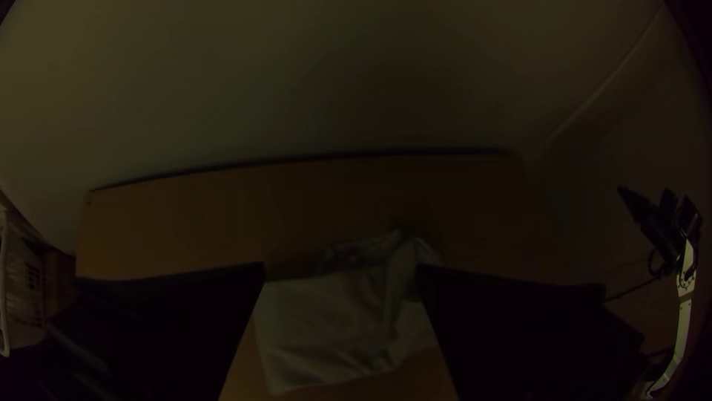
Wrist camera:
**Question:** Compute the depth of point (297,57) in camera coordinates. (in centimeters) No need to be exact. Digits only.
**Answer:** 32

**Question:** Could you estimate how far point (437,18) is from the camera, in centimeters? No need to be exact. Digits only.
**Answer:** 29

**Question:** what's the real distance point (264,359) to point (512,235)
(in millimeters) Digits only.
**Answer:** 616

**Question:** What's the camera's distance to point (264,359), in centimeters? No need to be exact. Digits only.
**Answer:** 31

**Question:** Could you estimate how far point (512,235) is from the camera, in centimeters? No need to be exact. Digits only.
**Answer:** 55

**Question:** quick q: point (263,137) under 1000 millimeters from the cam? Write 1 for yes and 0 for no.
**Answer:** 1

